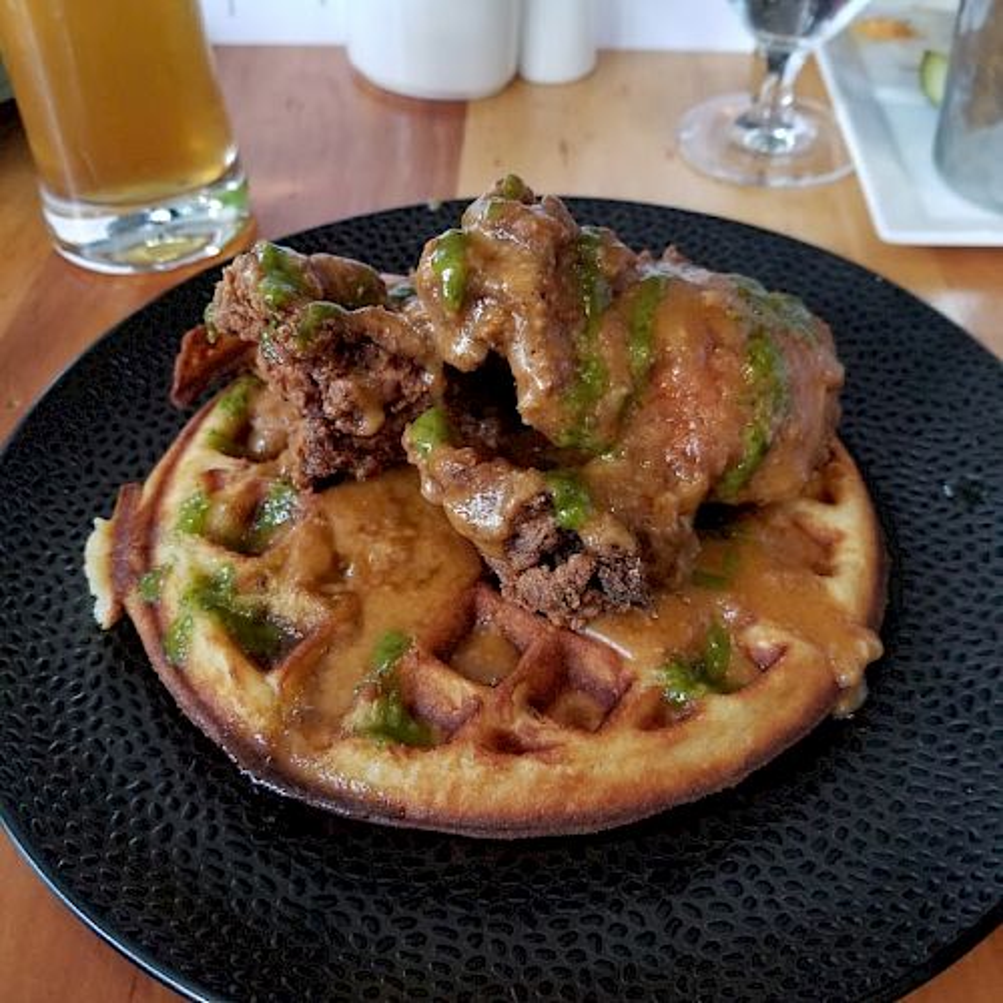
(1) How long is the wine glass base?
[A] 13 centimetres
[B] 6 centimetres
Solution: [B] 6 centimetres
(2) How long is the waffle near 468,666?
[A] 18 centimetres
[B] 9 centimetres
[C] 38 centimetres
[D] 4 centimetres
Solution: [A] 18 centimetres
(3) how wide the fried chicken piece near 614,400 is?
[A] 15 centimetres
[B] 8 centimetres
Solution: [B] 8 centimetres
(4) Compute the depth of the fried chicken piece near 614,400 in camera coordinates.
[A] 44 centimetres
[B] 26 centimetres
Solution: [A] 44 centimetres
